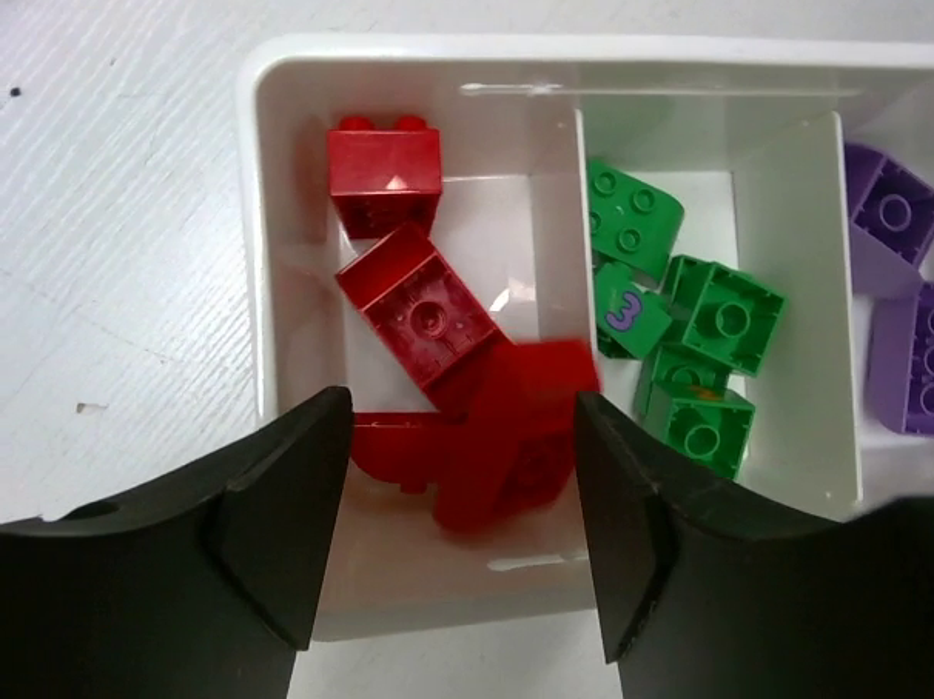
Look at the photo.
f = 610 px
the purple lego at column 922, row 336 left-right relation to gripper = right
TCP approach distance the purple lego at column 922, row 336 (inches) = 3.0
